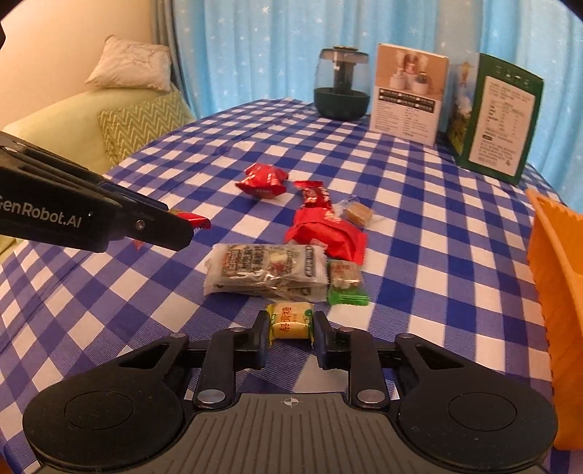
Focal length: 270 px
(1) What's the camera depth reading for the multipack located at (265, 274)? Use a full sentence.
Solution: In camera coordinates, the multipack located at (265, 274) has a depth of 18 cm.
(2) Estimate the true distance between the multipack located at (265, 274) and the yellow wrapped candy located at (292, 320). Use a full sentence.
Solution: Taking depth into account, the multipack located at (265, 274) and the yellow wrapped candy located at (292, 320) are 4 cm apart.
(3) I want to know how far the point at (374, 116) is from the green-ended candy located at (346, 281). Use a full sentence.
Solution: The Euclidean distance from the point at (374, 116) to the green-ended candy located at (346, 281) measures 41 cm.
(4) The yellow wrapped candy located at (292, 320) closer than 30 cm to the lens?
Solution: yep
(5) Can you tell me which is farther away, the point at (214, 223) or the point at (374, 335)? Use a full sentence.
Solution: Comparing how far the point at (214, 223) and the point at (374, 335) are from the camera, the farther is the point at (214, 223).
